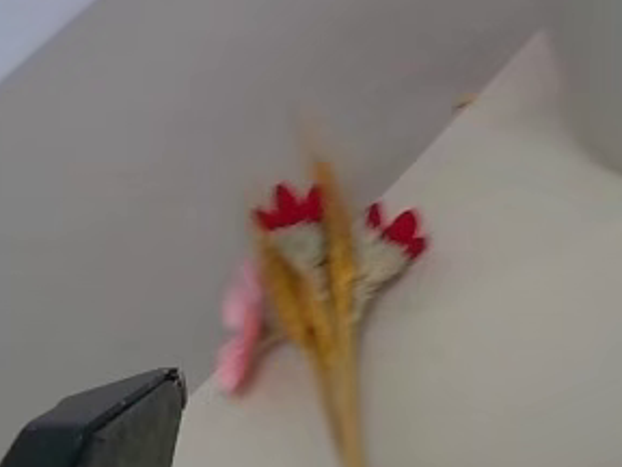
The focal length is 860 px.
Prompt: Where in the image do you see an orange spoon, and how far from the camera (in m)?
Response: no orange spoon in view

Prompt: stalks visible?
Response: yes

Prompt: Give me the range from the camera to the surface at (x=614, y=202). I need it in m. Leave out the unit.
Response: 0.271

